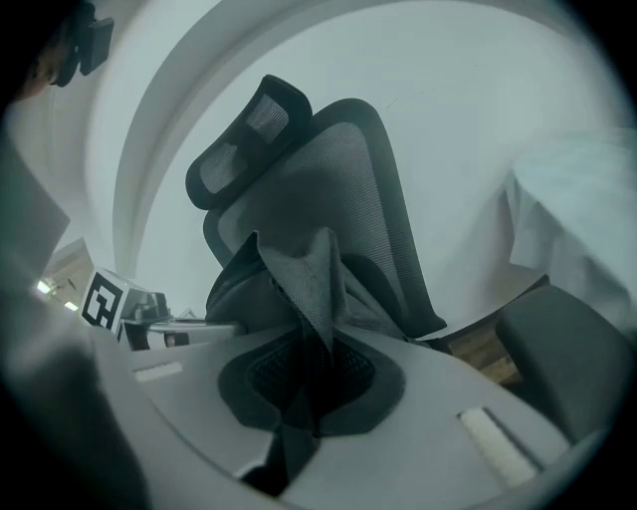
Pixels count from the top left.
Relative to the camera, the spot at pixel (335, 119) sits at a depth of 0.23 m.
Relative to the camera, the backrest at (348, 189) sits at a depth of 0.27 m.
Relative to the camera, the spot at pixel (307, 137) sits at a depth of 0.26 m.
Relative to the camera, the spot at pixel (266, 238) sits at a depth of 0.37 m.
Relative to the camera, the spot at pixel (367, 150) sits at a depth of 0.24 m.
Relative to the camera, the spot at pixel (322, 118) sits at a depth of 0.24 m.
